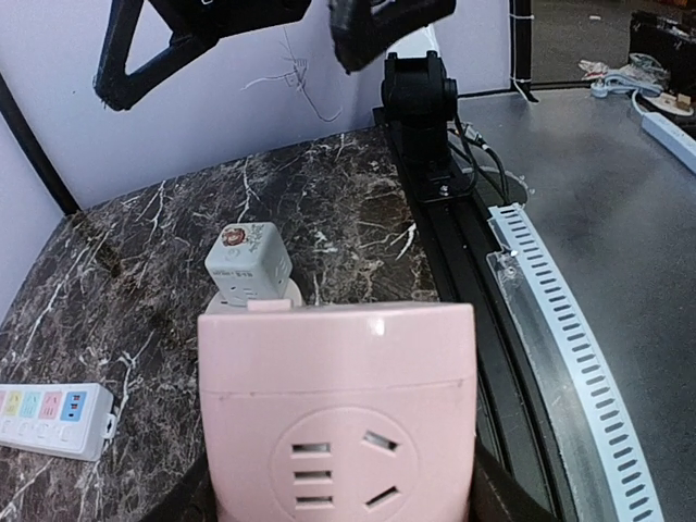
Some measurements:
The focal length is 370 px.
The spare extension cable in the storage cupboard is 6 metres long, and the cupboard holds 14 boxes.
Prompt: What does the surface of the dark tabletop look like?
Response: It has a marble-like pattern with pale veins running through it.

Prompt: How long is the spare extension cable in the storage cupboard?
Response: 6 metres

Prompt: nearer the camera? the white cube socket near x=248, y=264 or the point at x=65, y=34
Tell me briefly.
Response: Should be the white cube socket near x=248, y=264.

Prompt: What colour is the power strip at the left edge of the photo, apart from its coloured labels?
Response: White

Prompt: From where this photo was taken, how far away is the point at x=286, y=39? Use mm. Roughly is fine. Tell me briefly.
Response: Estimated at 558 mm.

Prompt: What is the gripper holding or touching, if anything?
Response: It appears to be holding a pink object with socket slots on its front.

